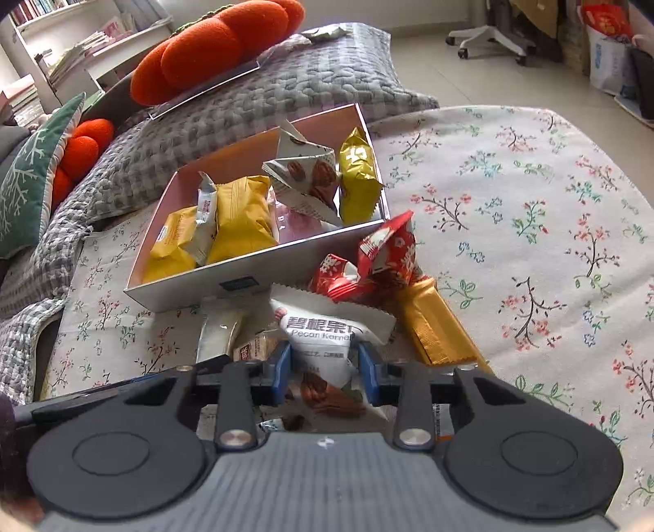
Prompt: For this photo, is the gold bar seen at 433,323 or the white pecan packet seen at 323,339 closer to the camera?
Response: The white pecan packet, I think.

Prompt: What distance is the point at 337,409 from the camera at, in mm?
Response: The camera is 129 mm from the point at 337,409.

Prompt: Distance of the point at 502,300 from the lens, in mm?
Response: Maybe 187 mm.

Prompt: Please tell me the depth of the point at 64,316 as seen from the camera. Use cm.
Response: Maybe 34.6 cm.

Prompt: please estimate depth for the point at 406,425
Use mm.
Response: 60 mm from the camera.

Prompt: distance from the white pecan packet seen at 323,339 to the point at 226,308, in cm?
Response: I'd say 15.0 cm.

